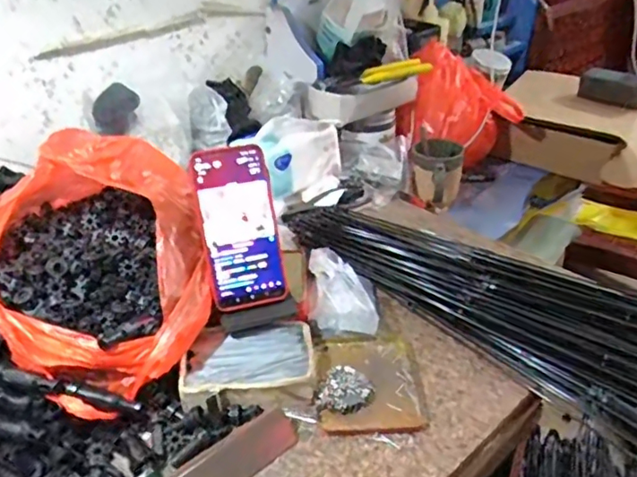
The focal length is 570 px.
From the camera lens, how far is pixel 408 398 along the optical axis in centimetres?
56.1

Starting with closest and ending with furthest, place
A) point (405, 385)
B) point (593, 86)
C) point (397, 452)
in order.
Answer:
point (397, 452) < point (405, 385) < point (593, 86)

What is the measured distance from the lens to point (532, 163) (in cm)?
113.4

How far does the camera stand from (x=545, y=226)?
1150 mm

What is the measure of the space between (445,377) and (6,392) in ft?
1.382

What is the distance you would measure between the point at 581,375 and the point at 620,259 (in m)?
1.098

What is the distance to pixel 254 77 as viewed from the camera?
0.913 metres

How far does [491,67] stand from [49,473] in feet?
3.530

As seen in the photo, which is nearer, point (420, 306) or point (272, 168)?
point (420, 306)

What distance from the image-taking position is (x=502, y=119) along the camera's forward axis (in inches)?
40.55

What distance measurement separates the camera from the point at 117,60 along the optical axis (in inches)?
32.96

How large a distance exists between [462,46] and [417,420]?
106.0 centimetres

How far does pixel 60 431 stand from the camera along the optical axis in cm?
49.5

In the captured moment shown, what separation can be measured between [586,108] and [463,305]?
0.714 meters

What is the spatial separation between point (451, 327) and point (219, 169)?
30.9 centimetres

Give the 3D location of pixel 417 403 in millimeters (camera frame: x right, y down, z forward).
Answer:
(97, 161, 556)

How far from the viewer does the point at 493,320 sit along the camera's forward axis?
2.038ft

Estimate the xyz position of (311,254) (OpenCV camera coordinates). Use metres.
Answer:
(-0.009, 0.018, 0.671)

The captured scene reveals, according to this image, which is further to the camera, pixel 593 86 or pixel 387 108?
pixel 593 86

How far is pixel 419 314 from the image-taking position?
670mm

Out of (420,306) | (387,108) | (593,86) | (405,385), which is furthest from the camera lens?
(593,86)

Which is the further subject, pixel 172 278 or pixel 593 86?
pixel 593 86

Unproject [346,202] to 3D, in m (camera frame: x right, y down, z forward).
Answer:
(0.042, -0.055, 0.869)
